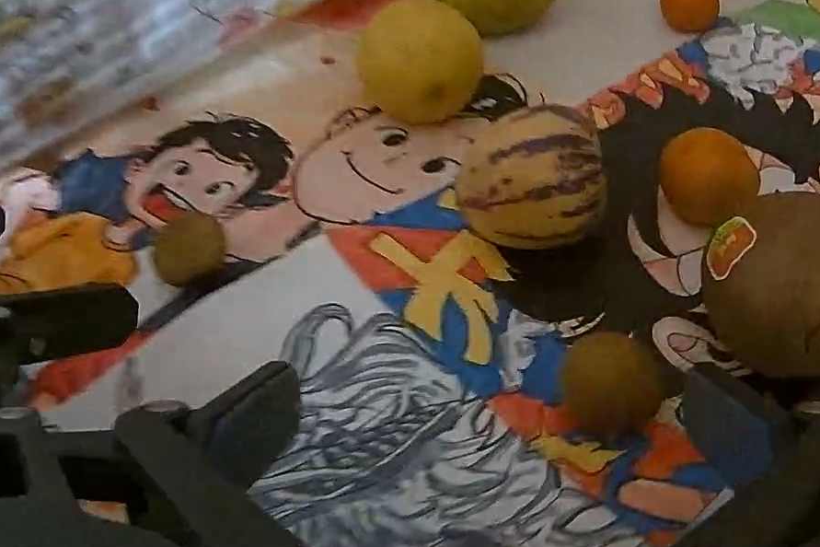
the striped melon located at column 532, row 180 grasp width - 1.9 inches
camera depth of the kiwi located at column 798, row 296 - 6.6 inches
more distant of the round brown fruit located at column 609, row 376 / the striped melon located at column 532, row 180 - the striped melon
the round brown fruit located at column 609, row 376 width - 1.1 inches
